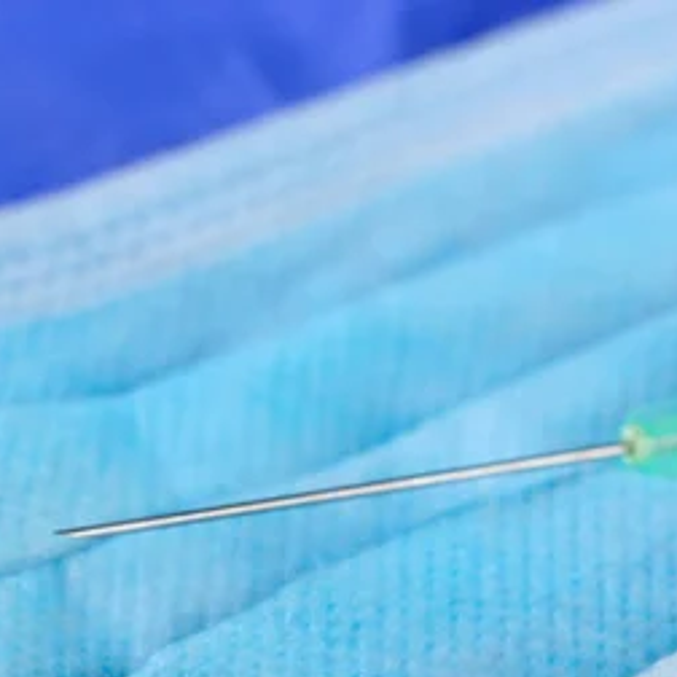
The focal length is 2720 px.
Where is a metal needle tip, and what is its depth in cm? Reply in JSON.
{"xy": [353, 492], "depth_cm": 18.0}
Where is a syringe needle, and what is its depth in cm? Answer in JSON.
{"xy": [672, 444], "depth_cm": 18.2}
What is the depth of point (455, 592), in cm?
17.7
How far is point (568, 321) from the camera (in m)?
0.195
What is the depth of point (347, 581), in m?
0.177
